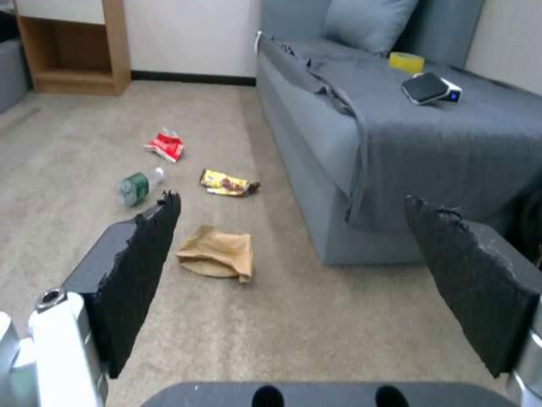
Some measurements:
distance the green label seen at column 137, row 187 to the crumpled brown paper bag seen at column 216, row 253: 32 cm.
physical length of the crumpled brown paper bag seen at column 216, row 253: 18 cm.
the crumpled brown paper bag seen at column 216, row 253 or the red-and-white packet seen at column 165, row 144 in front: The crumpled brown paper bag.
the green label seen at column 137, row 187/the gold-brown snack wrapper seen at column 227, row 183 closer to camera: The green label.
